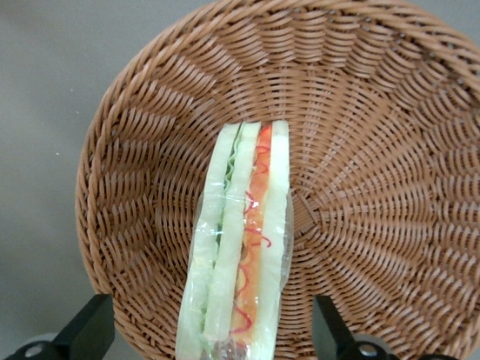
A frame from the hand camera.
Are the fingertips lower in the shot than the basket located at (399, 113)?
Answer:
yes
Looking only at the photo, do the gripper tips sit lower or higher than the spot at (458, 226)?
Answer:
lower
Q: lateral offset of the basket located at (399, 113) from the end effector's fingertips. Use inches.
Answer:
4.9 right
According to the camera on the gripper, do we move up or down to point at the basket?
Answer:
up
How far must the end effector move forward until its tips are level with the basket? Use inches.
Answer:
3.6
